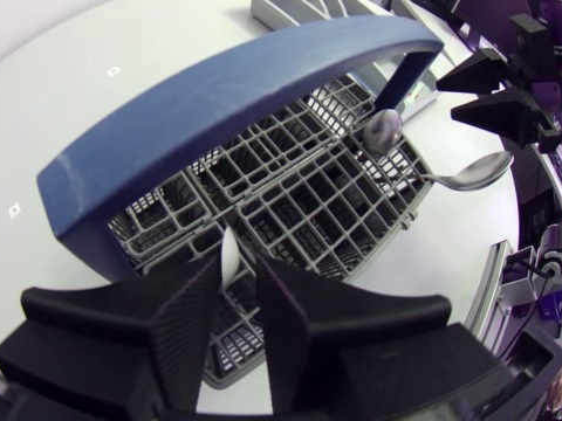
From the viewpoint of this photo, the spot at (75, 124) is 24 cm away.
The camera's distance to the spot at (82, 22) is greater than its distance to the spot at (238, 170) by 15 cm.
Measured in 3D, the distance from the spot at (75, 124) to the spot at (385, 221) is 35 cm.
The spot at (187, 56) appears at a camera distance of 32 cm.
